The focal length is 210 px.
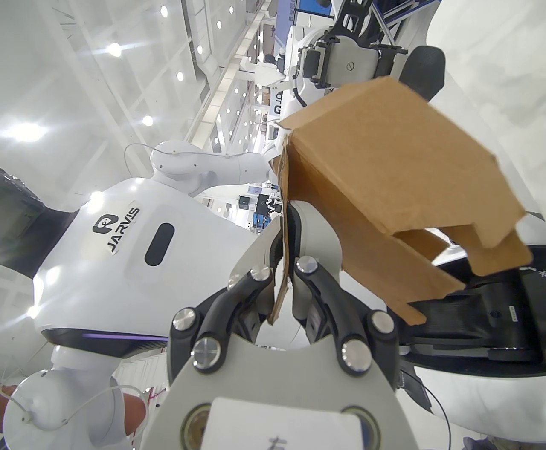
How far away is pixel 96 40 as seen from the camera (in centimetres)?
299.6

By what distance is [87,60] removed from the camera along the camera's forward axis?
2993 millimetres

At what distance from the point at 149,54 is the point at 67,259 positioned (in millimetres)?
5625

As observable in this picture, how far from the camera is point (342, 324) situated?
0.066 m

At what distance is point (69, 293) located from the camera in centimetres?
24.6

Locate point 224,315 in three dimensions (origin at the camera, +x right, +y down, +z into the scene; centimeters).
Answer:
(-2.0, 3.4, 7.2)

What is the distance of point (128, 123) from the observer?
13.223 feet

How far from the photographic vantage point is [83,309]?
0.241 m

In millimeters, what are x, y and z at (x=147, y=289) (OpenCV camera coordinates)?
(-183, 96, 271)

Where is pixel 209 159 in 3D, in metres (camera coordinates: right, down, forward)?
(-0.162, -0.136, 0.464)

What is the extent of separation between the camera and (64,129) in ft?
9.898

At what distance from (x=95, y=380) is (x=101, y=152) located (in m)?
4.839

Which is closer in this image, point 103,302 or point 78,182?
point 103,302

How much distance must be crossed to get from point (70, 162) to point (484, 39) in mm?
4990

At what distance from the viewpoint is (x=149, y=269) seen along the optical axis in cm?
28.1

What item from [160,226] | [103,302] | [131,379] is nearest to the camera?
[103,302]

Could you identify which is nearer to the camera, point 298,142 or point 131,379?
point 298,142

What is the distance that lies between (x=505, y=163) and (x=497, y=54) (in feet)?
0.567

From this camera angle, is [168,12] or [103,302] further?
[168,12]

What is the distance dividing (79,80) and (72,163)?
1.381 m

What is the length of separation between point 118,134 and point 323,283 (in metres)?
5.259

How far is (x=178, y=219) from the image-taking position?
1.105ft

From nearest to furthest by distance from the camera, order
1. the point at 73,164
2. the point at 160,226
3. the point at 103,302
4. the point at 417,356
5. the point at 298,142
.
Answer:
the point at 298,142 < the point at 103,302 < the point at 160,226 < the point at 417,356 < the point at 73,164
